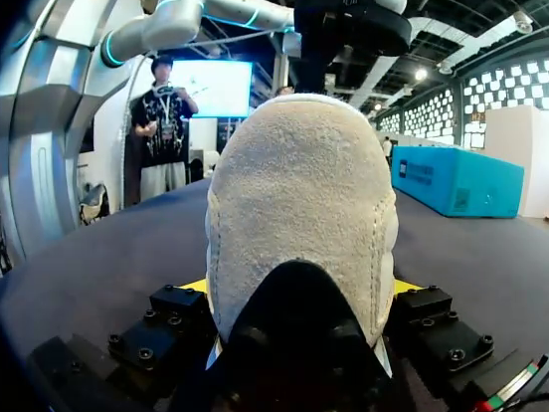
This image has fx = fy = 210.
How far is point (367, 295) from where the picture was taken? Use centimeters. About 5.8 centimeters.
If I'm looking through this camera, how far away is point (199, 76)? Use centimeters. About 180.5 centimeters.
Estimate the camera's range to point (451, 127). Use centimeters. About 428.9 centimeters.
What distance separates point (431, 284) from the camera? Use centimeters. About 14.1 centimeters.
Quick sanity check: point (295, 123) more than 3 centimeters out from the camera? Yes.
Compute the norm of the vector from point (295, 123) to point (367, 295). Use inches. About 2.3 inches.
